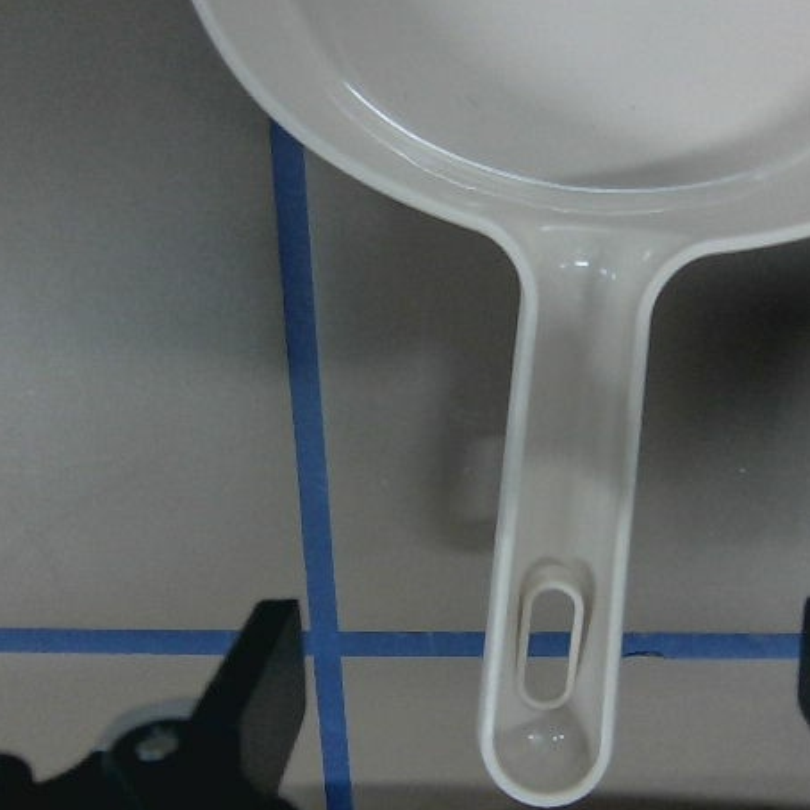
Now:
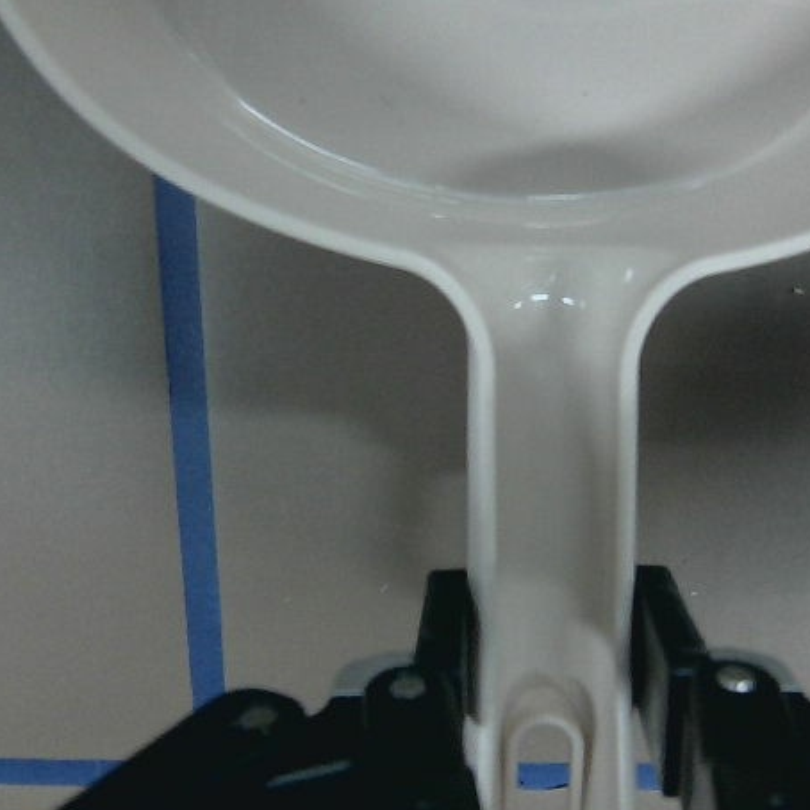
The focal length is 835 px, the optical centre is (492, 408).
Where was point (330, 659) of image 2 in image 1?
[421, 537]
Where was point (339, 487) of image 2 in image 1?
[425, 381]
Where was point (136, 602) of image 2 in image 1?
[257, 488]
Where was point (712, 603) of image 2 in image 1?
[759, 481]
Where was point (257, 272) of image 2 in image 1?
[352, 195]
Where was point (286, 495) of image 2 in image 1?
[380, 389]
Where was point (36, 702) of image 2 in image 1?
[175, 579]
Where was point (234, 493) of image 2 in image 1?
[337, 389]
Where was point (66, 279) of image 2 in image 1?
[199, 208]
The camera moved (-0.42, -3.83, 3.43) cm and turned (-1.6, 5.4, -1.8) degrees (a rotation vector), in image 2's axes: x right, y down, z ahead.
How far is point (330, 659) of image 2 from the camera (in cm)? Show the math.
In image 1: (421, 537)
Lens distortion: small
Corrected for the turn = (421, 537) rotated by (1.6, -5.4, 1.8) degrees = (338, 511)
Parallax in y = 511 - 659 = -148 px
Pixels from centre = 511 - 408 = 103 px
Depth = (focal length × move down - pixels from centre × move ahead) / parallax = (835 × (-3.83) - 103 × 3.43) / (-148) = (-3198.05 - 353.29) / (-148) = -3551.34 / (-148) = 24.0 cm
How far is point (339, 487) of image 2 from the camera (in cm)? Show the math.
In image 1: (425, 381)
Lens distortion: small
Corrected for the turn = (425, 381) rotated by (1.6, -5.4, 1.8) degrees = (346, 354)
Parallax in y = 354 - 487 = -133 px
Pixels from centre = 354 - 408 = -54 px
Depth = (focal length × move down - pixels from centre × move ahead) / parallax = (835 × (-3.83) - (-54) × 3.43) / (-133) = (-3198.05 - (-185.22)) / (-133) = -3012.83 / (-133) = 22.7 cm
